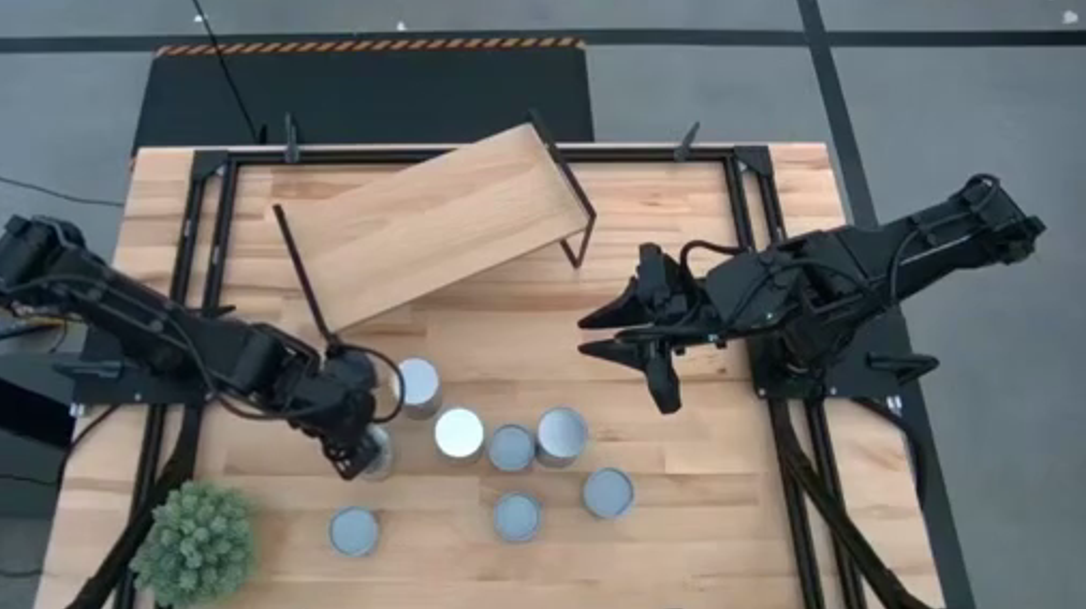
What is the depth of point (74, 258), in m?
0.649
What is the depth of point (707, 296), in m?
0.664
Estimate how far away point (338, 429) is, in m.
0.699
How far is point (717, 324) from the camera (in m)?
0.655
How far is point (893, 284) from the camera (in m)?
0.815
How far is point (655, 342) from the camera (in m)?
0.670
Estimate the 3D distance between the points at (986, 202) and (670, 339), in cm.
33.1
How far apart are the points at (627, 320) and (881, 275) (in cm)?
24.2
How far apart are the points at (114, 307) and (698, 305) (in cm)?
56.0
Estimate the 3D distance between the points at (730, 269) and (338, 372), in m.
0.465
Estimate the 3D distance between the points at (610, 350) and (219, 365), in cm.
39.0
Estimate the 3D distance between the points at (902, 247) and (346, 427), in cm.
56.9
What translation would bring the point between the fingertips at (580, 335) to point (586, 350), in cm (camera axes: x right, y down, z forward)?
0.4, 1.4, -1.8
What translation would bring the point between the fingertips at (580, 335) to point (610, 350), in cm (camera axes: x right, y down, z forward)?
2.5, 1.1, -3.8
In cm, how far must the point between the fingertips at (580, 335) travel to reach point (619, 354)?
5.0
